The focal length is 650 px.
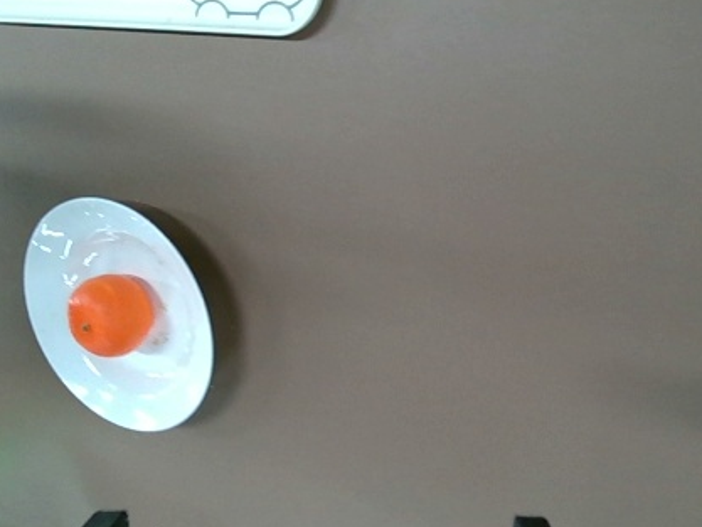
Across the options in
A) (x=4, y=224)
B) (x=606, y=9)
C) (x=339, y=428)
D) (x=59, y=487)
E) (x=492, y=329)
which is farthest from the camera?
(x=59, y=487)

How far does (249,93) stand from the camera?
1.688ft

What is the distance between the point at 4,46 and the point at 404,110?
1.313 feet

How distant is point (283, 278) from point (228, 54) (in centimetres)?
18.1

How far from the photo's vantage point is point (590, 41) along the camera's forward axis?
400 millimetres

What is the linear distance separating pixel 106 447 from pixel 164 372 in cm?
15.6

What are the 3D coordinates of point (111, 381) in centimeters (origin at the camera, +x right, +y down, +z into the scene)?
(-23.7, 11.7, 64.7)

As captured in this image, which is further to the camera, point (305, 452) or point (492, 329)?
point (305, 452)

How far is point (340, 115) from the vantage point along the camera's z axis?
0.485 metres

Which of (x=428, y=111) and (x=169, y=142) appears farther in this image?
(x=169, y=142)

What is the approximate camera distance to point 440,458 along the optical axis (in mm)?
524

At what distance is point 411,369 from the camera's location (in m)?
0.514

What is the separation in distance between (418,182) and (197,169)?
197 mm

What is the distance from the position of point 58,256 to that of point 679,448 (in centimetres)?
55.1

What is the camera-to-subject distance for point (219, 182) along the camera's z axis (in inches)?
21.64

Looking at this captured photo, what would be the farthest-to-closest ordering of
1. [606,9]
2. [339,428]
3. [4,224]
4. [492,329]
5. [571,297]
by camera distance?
1. [4,224]
2. [339,428]
3. [492,329]
4. [571,297]
5. [606,9]

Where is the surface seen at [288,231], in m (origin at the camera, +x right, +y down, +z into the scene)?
(-0.050, -0.025, 0.532)

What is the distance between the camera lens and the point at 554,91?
41.6 cm

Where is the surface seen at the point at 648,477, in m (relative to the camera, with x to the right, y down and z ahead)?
(0.213, 0.153, 0.451)

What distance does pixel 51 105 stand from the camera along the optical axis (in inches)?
23.98

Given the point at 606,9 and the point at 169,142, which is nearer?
the point at 606,9

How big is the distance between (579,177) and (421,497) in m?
0.295

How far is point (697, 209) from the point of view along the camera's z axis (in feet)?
1.299
